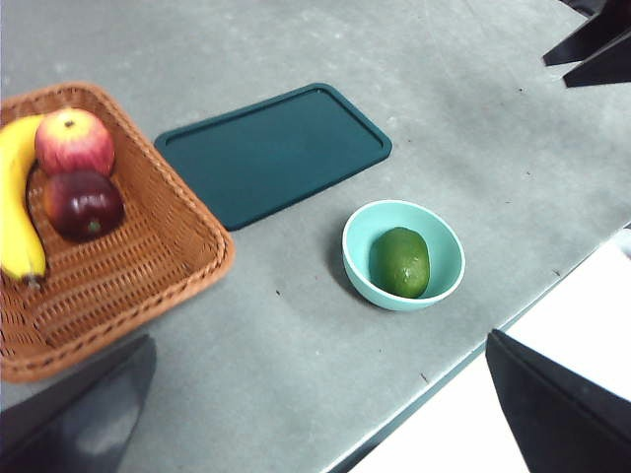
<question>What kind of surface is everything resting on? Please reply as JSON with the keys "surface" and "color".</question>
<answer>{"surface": "flat tabletop", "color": "grey"}</answer>
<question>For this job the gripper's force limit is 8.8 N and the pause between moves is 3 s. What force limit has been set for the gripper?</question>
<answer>The gripper's force limit is set to 8.8 N.</answer>
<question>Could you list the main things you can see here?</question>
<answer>Basket, banana, two round fruits, tray, bowl, green fruit</answer>
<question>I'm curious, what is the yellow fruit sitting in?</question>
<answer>The brown basket</answer>
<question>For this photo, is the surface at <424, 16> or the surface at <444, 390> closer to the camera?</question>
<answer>Looking at the surface at <424, 16> and the surface at <444, 390>, the camera sits closer to the surface at <444, 390>.</answer>
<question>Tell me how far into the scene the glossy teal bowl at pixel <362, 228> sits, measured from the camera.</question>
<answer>In this image, the depth of the glossy teal bowl at pixel <362, 228> is roughly 47 centimeters.</answer>
